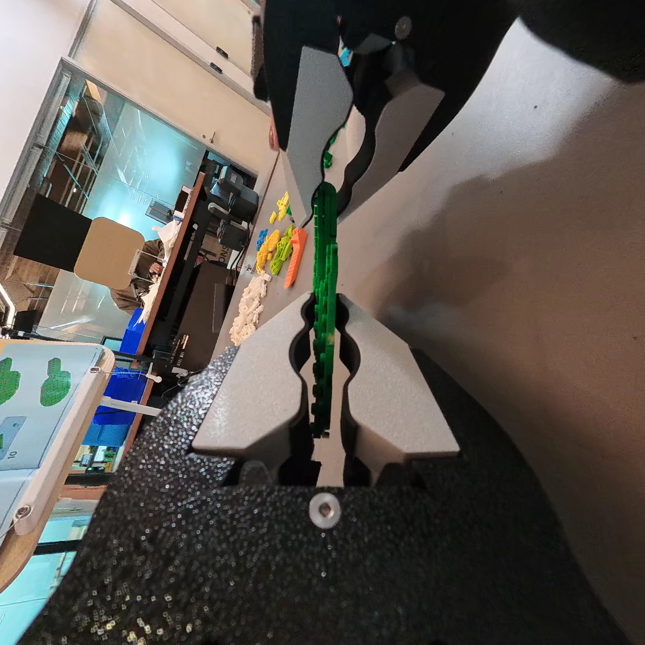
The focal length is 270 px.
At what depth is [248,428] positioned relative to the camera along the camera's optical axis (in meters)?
0.07

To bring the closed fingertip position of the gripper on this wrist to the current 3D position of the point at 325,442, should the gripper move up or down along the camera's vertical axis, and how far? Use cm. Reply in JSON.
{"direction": "down", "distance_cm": 9.3}

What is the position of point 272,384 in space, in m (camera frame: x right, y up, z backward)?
(-0.015, -0.018, -0.080)

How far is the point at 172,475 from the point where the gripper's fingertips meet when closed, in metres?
0.11

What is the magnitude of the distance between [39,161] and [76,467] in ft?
11.43

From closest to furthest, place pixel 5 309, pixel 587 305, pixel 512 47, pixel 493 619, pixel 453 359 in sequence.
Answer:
pixel 493 619 → pixel 587 305 → pixel 453 359 → pixel 512 47 → pixel 5 309

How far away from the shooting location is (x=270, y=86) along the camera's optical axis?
0.351ft

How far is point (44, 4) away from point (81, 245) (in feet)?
11.81

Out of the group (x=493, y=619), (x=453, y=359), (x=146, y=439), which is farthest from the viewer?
(x=453, y=359)

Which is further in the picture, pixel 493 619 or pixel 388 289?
pixel 388 289

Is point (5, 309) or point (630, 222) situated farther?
point (5, 309)

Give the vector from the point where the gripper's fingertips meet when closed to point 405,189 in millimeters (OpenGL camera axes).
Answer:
(56, 74, -31)

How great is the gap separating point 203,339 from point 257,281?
0.32 m

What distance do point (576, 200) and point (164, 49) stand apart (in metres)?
5.09

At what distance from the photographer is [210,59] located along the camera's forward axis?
3565mm

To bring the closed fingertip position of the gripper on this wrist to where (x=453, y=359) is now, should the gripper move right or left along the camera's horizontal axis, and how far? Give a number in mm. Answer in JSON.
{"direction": "right", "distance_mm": 57}

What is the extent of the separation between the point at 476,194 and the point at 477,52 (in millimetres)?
53

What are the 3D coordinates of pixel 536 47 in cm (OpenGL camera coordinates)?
(10.3, 13.2, -13.0)

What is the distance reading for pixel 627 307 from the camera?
8.0 centimetres

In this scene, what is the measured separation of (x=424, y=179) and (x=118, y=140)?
14.649 feet

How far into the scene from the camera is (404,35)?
0.321 ft

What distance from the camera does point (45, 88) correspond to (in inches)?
111.17

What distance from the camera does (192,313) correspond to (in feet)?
2.07

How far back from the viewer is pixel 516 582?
4.2 centimetres

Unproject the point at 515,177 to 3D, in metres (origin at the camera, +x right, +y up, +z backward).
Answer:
(0.086, 0.065, -0.120)

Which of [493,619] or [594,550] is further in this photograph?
[594,550]

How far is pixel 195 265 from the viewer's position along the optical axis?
1790 mm
